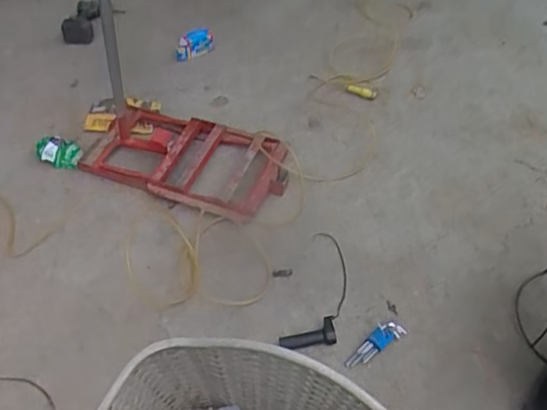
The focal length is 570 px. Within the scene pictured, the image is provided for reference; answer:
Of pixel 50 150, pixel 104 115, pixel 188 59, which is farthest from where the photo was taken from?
pixel 188 59

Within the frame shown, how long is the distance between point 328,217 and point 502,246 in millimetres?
484

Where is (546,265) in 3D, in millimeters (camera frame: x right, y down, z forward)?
(726, 161, 1502)

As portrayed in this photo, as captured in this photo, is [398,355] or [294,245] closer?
[398,355]

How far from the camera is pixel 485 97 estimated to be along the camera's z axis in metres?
2.00

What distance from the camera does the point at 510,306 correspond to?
4.653ft

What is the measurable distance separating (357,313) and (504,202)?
0.60 meters

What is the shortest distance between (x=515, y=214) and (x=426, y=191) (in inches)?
10.16

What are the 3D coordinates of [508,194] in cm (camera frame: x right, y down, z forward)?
(70.6, -3.2, 170.1)

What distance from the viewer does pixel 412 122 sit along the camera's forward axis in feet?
6.34

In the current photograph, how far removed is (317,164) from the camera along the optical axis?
68.90 inches

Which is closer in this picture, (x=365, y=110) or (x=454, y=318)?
(x=454, y=318)

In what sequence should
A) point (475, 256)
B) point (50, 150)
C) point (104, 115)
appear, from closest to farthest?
point (475, 256)
point (50, 150)
point (104, 115)

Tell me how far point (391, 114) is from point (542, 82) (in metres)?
0.60

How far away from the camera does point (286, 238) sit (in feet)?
5.16

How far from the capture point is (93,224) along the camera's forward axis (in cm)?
151.0

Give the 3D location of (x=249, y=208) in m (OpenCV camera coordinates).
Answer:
(-0.069, 0.009, 1.640)

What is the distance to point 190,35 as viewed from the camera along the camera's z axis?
2.24 meters

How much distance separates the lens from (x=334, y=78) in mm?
2062

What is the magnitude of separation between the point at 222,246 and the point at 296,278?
224mm

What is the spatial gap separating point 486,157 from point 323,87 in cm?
61.4

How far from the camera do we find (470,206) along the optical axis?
166.7 cm
